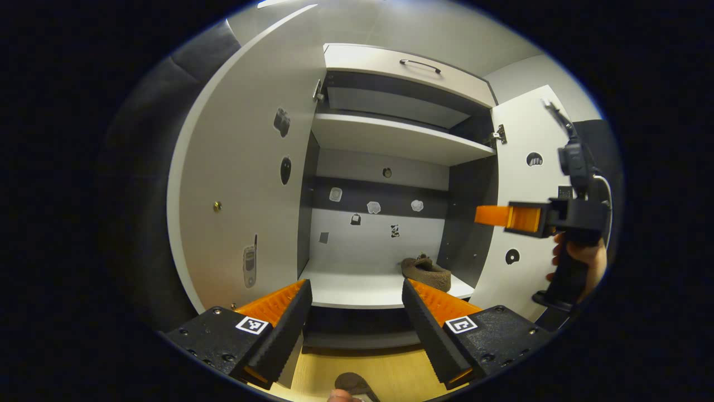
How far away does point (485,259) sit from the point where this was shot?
0.322 m

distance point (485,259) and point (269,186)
0.458 m

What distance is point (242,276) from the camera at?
0.117 m

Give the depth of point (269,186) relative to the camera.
0.173 m

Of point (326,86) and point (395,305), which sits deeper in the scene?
point (326,86)

